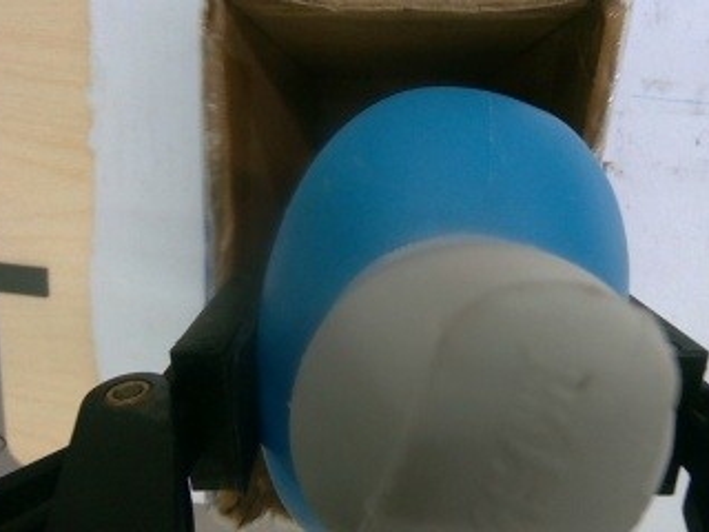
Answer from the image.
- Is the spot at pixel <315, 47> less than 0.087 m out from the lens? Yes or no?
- no
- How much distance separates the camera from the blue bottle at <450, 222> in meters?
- ~0.069 m
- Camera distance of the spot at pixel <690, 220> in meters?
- ~0.276 m
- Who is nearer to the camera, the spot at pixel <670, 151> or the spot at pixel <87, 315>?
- the spot at pixel <670, 151>
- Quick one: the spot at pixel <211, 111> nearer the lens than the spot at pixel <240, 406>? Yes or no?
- no
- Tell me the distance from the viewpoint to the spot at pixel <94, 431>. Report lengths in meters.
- ~0.062 m
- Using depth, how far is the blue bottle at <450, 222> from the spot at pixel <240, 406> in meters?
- ~0.044 m
